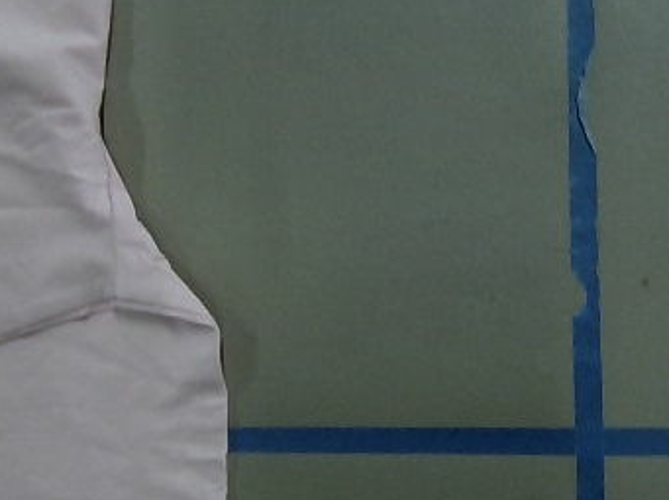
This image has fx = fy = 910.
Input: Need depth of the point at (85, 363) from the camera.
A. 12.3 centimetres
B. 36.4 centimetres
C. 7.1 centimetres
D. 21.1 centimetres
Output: B. 36.4 centimetres
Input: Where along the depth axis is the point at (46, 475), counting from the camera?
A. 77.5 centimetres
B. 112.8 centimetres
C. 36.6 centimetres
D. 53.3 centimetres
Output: C. 36.6 centimetres
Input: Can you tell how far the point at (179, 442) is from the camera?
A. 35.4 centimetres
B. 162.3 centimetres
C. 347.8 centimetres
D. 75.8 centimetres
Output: A. 35.4 centimetres
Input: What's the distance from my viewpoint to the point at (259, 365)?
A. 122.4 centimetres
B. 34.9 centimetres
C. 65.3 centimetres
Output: B. 34.9 centimetres
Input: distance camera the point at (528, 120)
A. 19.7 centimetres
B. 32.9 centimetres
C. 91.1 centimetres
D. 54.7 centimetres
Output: B. 32.9 centimetres
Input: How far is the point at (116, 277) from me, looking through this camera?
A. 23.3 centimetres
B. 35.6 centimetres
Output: B. 35.6 centimetres
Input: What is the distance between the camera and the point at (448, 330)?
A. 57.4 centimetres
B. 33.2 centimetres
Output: B. 33.2 centimetres
